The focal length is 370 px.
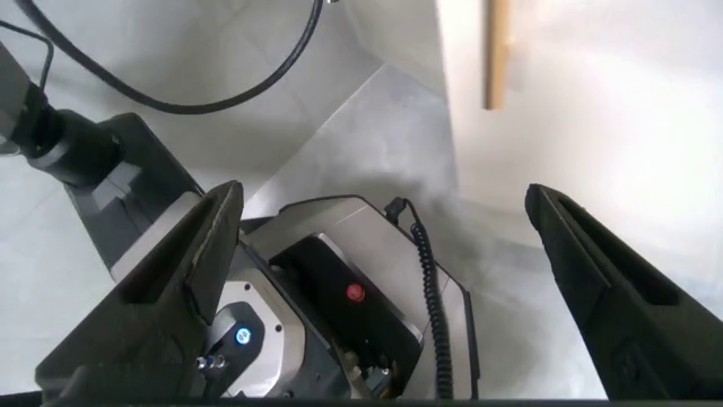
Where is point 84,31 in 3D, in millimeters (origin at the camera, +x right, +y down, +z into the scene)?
(-405, -251, 537)

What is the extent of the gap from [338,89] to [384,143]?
178 mm

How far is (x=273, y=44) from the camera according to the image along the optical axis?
29.05 inches

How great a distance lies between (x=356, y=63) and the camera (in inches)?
35.81

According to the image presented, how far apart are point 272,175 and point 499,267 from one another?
61.1 centimetres

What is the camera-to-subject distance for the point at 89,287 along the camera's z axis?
0.816 meters

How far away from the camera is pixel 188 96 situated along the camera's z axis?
70.3 cm

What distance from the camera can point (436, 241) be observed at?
814 mm

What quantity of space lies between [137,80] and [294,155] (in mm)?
429

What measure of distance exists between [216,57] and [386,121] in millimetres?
423

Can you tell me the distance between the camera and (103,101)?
24.43 inches

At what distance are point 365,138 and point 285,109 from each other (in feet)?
0.693

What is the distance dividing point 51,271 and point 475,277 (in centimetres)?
84.8

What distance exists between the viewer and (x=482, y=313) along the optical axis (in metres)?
0.741

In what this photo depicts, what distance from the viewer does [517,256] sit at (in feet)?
2.467

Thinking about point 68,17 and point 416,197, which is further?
point 416,197

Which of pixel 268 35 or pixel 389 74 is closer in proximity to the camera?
pixel 268 35

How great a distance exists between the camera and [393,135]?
3.026 ft

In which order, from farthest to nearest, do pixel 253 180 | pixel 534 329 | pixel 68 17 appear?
1. pixel 253 180
2. pixel 534 329
3. pixel 68 17

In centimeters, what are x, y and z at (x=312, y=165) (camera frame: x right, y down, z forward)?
(-13.0, -10.0, 98.2)

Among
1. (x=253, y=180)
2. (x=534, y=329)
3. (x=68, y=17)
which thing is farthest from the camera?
(x=253, y=180)

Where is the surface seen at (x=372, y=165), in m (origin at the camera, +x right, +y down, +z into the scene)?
(0.026, -0.094, 0.922)

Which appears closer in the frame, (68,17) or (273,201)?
(68,17)
